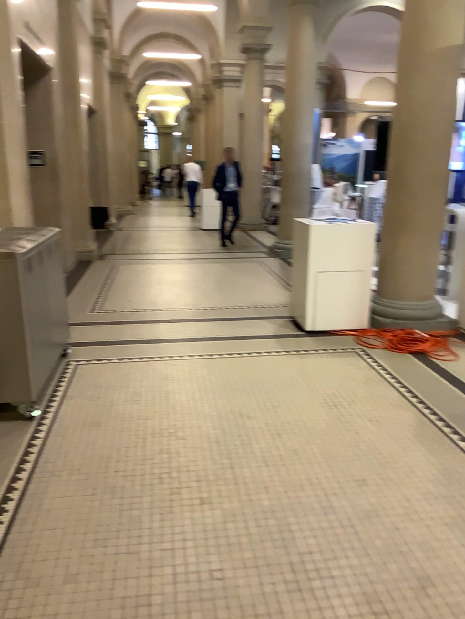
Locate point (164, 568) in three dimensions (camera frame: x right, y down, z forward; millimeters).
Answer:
(-250, 993, 1922)

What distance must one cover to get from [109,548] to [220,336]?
269 cm

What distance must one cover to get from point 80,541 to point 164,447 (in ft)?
2.51

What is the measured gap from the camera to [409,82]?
4336 mm

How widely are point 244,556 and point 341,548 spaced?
39 centimetres

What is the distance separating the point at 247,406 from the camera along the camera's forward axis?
3.25m

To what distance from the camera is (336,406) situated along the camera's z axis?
10.7ft

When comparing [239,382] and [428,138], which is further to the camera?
[428,138]

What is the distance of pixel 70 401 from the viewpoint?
3283mm

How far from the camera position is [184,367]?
12.7ft

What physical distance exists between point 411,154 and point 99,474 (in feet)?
11.8

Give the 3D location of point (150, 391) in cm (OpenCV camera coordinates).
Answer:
(-54, 60, 344)

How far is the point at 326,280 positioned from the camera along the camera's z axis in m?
4.61

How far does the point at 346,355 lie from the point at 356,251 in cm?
102

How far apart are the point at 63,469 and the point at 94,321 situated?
2.42 metres

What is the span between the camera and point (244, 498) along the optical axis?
2.34m

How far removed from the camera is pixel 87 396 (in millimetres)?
3355

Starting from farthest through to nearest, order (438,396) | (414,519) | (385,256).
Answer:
(385,256)
(438,396)
(414,519)

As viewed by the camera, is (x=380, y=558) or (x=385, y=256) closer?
(x=380, y=558)

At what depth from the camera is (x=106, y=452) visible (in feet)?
8.86

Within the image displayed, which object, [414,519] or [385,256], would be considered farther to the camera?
[385,256]

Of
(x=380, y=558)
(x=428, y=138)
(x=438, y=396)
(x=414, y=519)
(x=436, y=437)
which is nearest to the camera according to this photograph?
(x=380, y=558)

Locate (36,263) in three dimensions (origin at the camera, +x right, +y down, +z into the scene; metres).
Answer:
(-1.29, -0.26, 3.40)
